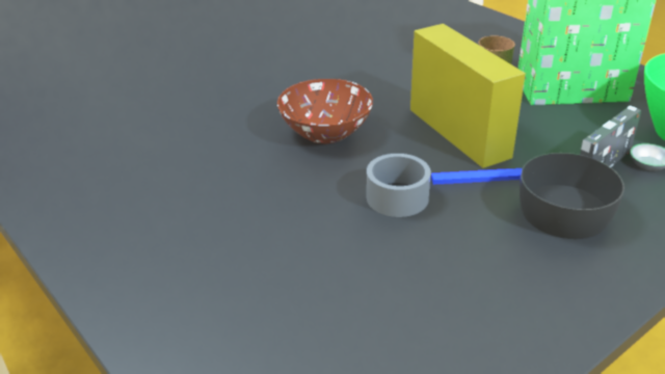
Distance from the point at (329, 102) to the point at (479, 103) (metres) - 0.28 m
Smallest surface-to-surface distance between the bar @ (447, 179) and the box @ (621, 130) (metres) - 0.07 m
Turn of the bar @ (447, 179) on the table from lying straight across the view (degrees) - 4 deg
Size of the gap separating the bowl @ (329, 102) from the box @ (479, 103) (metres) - 0.09 m
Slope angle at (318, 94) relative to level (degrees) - 59 deg
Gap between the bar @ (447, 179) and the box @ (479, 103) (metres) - 0.02 m
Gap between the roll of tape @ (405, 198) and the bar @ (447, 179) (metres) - 0.02 m
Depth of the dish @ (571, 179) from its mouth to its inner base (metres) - 0.05 m
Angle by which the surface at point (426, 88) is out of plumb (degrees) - 0 deg
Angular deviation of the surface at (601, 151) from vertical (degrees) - 0 deg
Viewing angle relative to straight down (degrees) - 54 deg
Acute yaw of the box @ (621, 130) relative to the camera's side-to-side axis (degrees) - 44 deg
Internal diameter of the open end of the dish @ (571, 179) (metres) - 0.13 m
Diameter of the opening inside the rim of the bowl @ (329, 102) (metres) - 0.15 m
